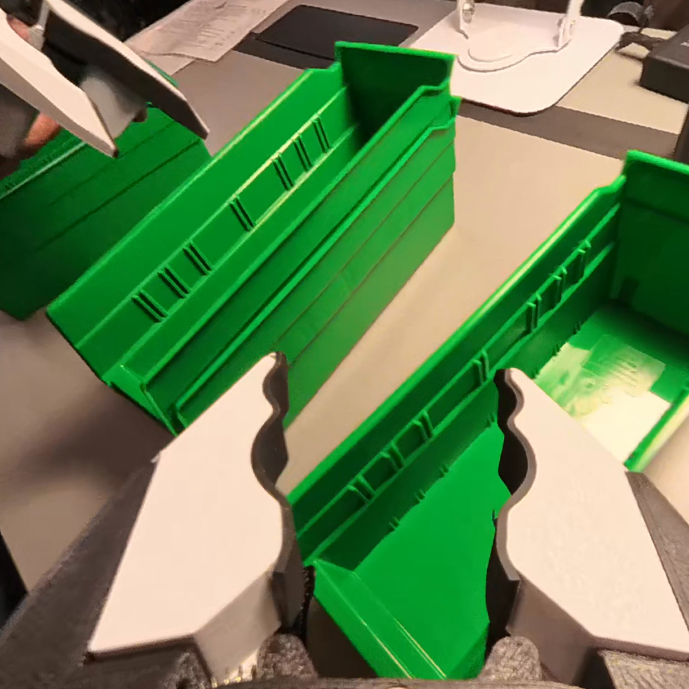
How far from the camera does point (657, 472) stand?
0.237 metres

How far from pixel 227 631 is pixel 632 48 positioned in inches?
24.42

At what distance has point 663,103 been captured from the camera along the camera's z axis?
41.5cm

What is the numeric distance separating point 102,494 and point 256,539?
34.8 centimetres

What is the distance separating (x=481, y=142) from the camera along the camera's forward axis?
46.5 cm

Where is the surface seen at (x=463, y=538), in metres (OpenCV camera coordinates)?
(0.072, 0.117, 0.250)

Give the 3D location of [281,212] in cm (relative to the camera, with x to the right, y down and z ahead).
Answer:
(-4.4, -9.7, 37.7)

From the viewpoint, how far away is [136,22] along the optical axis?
2.579 metres

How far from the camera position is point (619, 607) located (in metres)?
0.057

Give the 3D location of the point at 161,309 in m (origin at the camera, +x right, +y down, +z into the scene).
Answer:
(-0.120, -0.019, 0.331)

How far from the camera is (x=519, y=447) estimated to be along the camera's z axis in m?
0.094

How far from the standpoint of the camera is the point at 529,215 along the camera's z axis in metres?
0.388

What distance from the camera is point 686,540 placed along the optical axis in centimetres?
6.7

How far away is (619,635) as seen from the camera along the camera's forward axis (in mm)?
54
